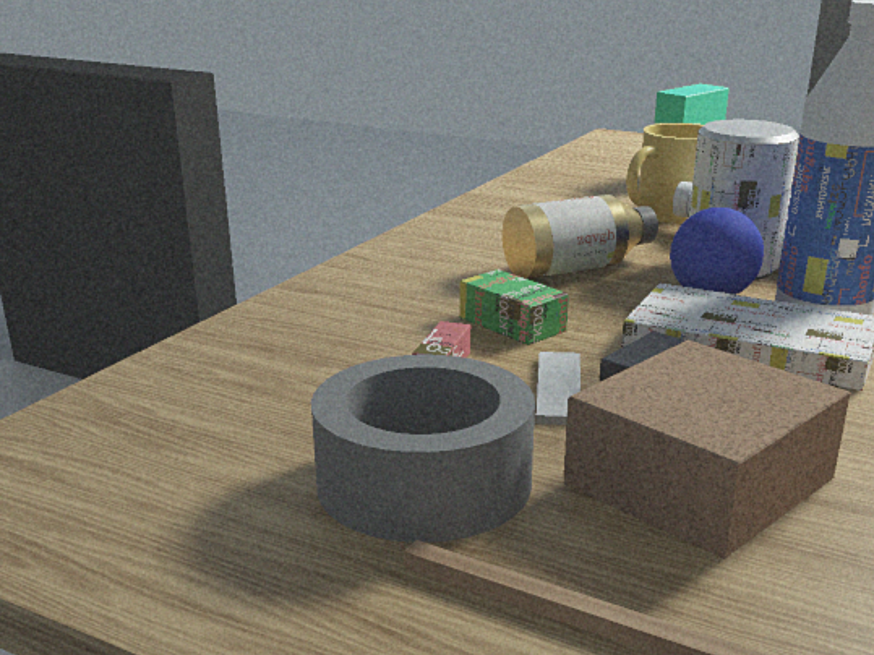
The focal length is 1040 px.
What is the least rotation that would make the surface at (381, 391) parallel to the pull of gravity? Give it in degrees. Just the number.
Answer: 0
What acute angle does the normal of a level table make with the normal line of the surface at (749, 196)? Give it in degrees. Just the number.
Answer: 90
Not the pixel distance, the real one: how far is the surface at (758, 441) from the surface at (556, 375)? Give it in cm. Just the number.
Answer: 19.1
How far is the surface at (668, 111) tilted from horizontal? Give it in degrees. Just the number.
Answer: 90
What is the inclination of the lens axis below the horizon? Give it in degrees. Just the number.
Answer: 22
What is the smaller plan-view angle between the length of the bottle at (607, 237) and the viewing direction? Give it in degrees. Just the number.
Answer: 66
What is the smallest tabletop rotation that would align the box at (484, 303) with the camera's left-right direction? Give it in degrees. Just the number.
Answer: 49
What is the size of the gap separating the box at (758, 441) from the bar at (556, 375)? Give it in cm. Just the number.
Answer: 3.5
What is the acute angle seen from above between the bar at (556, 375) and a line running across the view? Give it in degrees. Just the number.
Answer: 84
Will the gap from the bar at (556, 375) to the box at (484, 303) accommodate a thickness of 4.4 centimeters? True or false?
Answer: False.
